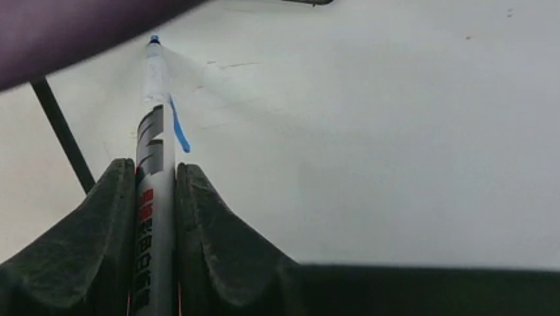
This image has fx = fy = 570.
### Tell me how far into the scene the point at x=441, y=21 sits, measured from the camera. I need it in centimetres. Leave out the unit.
19.3

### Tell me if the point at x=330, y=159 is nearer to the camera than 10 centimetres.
No

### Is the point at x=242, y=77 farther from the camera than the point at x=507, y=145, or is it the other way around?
point at x=507, y=145

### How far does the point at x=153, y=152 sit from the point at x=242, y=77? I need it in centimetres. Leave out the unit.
7.2

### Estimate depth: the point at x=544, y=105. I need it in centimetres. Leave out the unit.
22.7

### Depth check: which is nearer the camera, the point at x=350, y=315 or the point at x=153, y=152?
point at x=350, y=315

